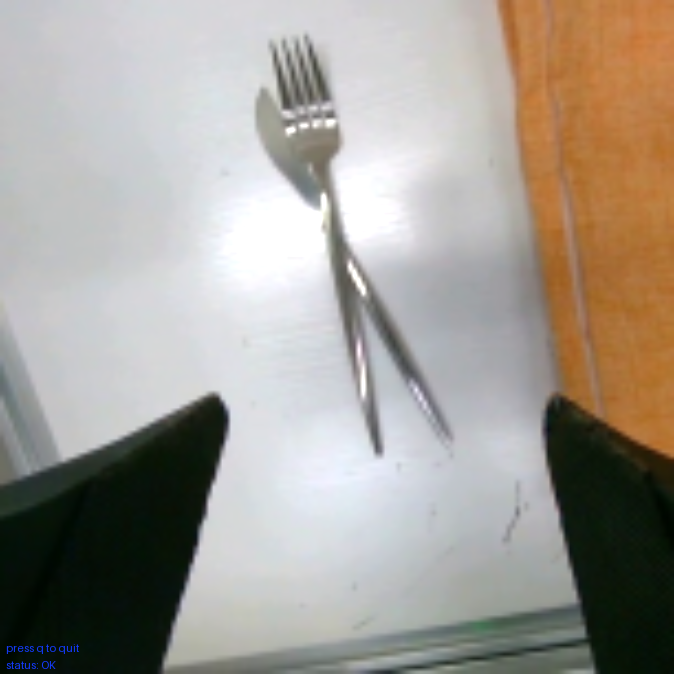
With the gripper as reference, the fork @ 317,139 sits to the left.
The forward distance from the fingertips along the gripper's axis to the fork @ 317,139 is 7 inches.
